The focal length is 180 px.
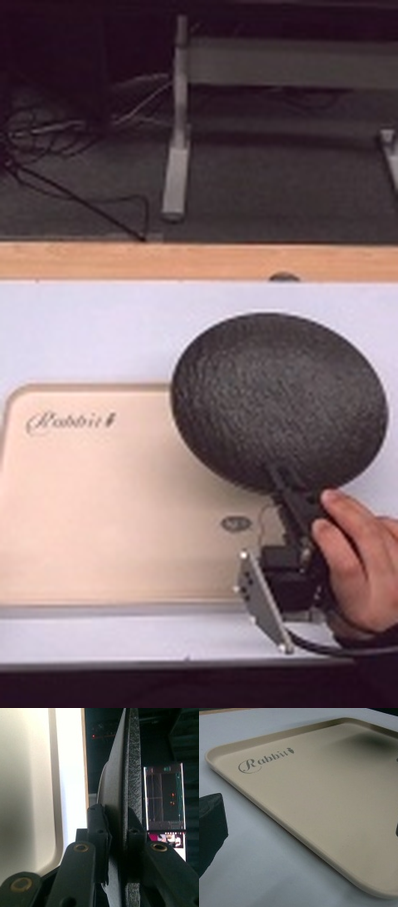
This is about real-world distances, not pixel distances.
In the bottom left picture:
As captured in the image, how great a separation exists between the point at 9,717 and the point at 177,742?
214.4 centimetres

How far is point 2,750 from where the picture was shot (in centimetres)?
19.2

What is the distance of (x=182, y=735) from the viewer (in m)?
2.004

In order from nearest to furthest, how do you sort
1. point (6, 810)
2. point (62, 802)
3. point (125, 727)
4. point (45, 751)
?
point (125, 727), point (6, 810), point (45, 751), point (62, 802)

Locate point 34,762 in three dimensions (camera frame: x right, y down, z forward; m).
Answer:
(-0.092, -0.063, 0.249)

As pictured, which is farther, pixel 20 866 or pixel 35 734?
pixel 35 734

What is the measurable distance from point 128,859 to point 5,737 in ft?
0.640

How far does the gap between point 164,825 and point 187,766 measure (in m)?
0.773

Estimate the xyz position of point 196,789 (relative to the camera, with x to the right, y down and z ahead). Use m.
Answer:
(1.052, -0.194, 2.000)

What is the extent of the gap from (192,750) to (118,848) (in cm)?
225.6

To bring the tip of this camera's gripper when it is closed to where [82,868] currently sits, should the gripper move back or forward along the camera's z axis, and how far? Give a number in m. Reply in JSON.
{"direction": "back", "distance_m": 0.054}

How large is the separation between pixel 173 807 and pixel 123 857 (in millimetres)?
1752

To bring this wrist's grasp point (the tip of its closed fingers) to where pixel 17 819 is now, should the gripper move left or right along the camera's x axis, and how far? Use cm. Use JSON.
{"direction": "left", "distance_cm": 10.2}

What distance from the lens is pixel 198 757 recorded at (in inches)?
78.19

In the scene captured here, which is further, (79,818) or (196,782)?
(196,782)

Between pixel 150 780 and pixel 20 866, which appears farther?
pixel 150 780

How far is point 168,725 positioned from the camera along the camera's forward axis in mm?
1909

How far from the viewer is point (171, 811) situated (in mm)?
1697

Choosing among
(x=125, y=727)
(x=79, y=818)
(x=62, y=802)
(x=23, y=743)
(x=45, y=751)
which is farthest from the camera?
(x=79, y=818)

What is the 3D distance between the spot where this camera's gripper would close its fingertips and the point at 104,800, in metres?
0.013

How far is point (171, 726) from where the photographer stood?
1844mm

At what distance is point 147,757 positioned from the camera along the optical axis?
1.830 m

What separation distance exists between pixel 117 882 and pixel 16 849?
0.548 ft

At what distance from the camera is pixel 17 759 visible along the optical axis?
216mm

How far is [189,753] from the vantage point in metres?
2.001

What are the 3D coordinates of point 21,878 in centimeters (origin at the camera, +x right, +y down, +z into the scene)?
(-2.4, 2.2, 5.4)

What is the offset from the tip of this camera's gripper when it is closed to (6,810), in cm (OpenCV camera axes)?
(-10.7, -0.3, 8.0)
